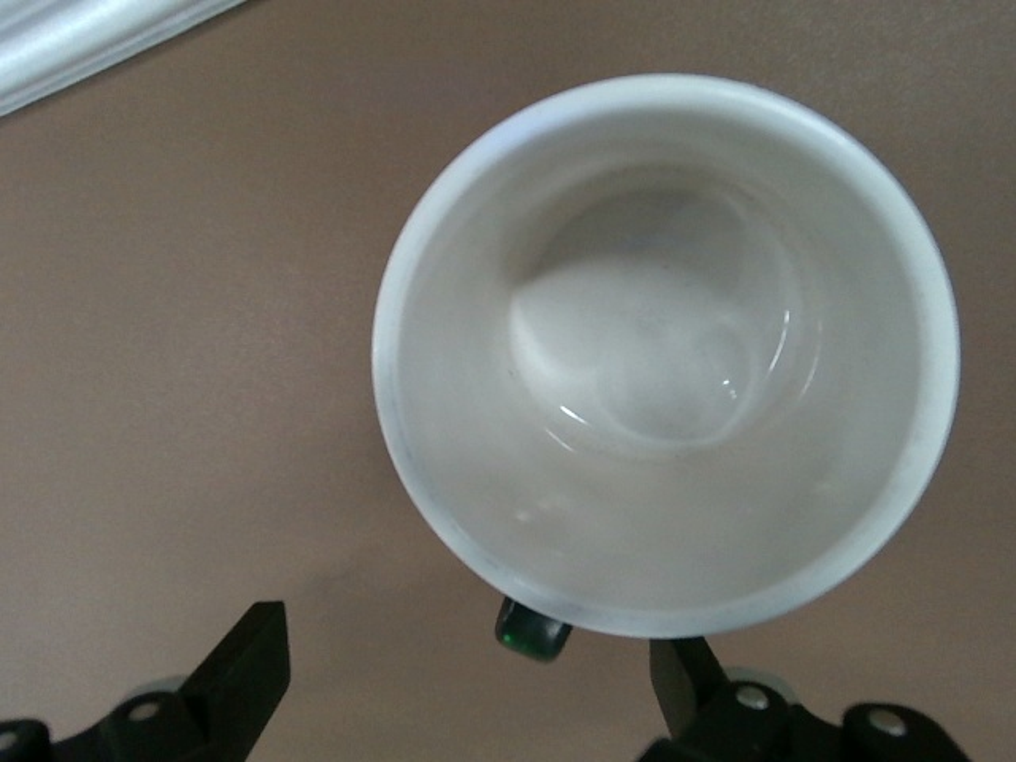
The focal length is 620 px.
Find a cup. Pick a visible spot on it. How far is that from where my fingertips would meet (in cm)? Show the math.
Where the fingertips would meet: pixel (471, 607), depth ≈ 16.4 cm
Cup: pixel (669, 337), depth ≈ 16.9 cm
Forward = object depth − fingertip depth = 16.9 − 16.4 = 0.5 cm
Right of the fingertips ≈ 5.4 cm
Down from the fingertips ≈ -7.2 cm
Straight-line distance = √(forward² + right² + down²) = √(0.5² + 5.4² + (-7.2)²) = 9.0 cm
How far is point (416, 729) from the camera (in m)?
0.230
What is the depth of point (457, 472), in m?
0.132
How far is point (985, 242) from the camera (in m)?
0.155
